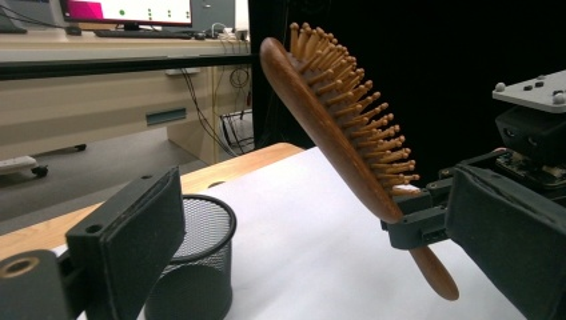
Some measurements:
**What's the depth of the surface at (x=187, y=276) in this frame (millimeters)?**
219 mm

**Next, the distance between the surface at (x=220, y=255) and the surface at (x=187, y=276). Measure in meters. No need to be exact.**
0.03 m

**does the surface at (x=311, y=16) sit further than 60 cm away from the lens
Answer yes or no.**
Yes

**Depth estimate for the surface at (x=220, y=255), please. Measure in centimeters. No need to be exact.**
23 cm

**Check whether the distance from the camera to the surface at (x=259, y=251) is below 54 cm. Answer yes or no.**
Yes

